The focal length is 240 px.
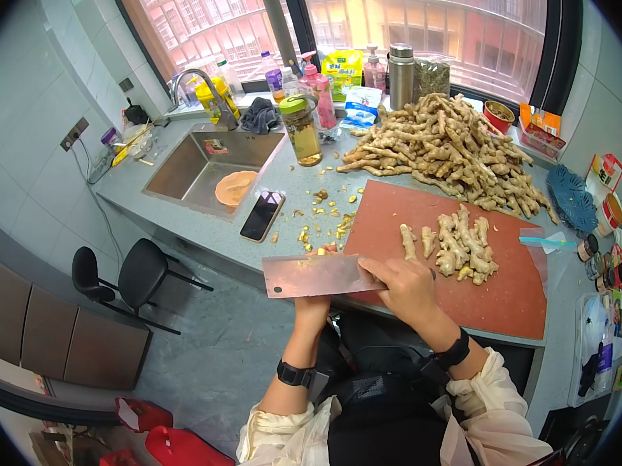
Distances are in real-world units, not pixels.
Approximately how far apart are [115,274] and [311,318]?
1954mm

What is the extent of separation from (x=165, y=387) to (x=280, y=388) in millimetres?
1471

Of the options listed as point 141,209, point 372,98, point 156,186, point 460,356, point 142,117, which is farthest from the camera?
point 142,117

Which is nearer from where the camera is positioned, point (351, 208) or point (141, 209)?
point (351, 208)

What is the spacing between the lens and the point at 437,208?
20.04 inches

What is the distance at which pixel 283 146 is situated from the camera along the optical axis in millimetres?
745

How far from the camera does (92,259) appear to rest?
908mm

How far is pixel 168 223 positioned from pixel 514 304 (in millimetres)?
1004

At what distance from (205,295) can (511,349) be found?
5.175 ft

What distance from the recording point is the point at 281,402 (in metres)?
0.323

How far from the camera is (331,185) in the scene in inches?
24.63

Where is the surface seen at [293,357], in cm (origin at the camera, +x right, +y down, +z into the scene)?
(-2.7, 20.1, 34.7)

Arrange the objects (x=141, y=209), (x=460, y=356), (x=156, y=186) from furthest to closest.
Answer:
(x=156, y=186) → (x=141, y=209) → (x=460, y=356)

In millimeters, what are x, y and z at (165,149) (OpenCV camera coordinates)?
(-716, -408, 960)

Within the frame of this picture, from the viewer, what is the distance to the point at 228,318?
1.325m

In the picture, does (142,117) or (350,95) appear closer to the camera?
(350,95)

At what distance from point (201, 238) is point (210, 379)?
103.4 cm

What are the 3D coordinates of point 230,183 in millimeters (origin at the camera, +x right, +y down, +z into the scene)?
(-343, -212, 967)

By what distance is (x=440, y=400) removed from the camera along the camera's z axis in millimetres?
379

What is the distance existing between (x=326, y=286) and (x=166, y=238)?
1738 millimetres

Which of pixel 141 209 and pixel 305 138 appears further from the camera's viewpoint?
pixel 141 209

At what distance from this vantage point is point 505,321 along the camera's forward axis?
1.148 ft

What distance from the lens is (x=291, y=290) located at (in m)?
0.302
